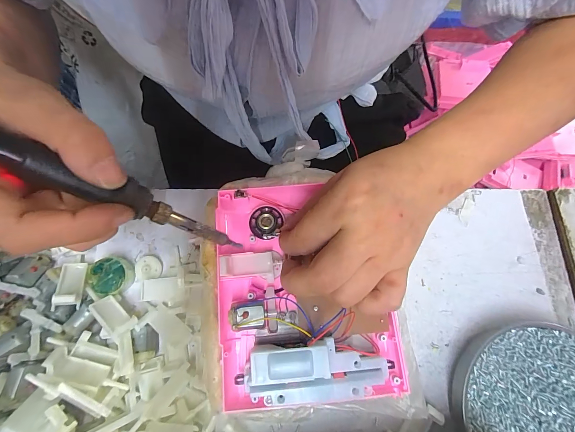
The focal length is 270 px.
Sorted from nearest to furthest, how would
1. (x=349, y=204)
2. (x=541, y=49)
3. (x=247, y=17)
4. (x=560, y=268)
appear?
1. (x=349, y=204)
2. (x=247, y=17)
3. (x=541, y=49)
4. (x=560, y=268)

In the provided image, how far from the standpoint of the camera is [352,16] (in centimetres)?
18.4

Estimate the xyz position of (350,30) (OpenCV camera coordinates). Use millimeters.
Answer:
(45, -130, 193)

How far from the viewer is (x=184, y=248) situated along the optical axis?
25.8 centimetres

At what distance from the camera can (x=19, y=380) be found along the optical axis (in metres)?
0.19

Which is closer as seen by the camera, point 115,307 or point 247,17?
point 247,17

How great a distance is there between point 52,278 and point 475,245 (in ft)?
1.27

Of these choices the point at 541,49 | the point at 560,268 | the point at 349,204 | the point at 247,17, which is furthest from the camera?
the point at 560,268

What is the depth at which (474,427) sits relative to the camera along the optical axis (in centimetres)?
20.7

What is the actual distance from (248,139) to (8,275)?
233 millimetres

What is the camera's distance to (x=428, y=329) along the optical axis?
0.25 meters

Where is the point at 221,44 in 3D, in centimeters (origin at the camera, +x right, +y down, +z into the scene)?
(-4.1, -10.7, 17.1)

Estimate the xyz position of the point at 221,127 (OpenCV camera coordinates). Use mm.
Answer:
(-74, -99, 305)

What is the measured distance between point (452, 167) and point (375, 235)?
82 millimetres

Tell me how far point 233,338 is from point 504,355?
0.730 ft

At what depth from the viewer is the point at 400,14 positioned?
0.20m

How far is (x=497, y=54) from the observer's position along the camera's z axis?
27.10 inches

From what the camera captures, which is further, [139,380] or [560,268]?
[560,268]

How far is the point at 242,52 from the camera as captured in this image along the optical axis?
0.20 meters

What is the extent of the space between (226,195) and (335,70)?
0.439 feet

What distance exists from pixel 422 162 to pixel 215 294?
0.18 m

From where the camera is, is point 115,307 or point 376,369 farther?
point 115,307

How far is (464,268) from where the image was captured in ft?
0.85
